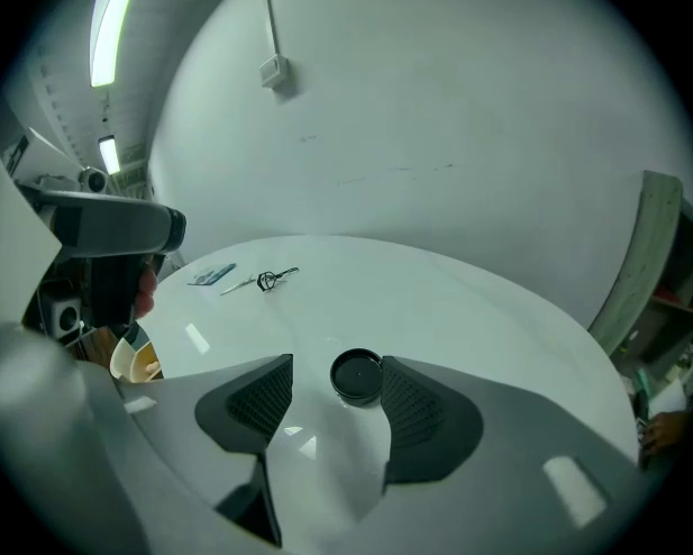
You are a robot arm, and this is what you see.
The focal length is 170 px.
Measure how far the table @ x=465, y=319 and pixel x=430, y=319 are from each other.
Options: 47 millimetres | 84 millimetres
47 millimetres
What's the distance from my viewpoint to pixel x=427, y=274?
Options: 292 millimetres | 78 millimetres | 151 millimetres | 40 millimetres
292 millimetres
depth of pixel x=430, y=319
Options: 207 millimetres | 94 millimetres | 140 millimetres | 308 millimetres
207 millimetres
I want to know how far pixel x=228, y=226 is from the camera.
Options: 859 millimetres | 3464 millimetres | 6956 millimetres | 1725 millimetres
859 millimetres
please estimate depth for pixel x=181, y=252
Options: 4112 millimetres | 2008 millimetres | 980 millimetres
2008 millimetres
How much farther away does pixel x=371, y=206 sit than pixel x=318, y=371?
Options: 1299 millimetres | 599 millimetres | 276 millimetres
276 millimetres
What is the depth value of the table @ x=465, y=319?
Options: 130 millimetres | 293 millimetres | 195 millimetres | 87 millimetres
195 millimetres
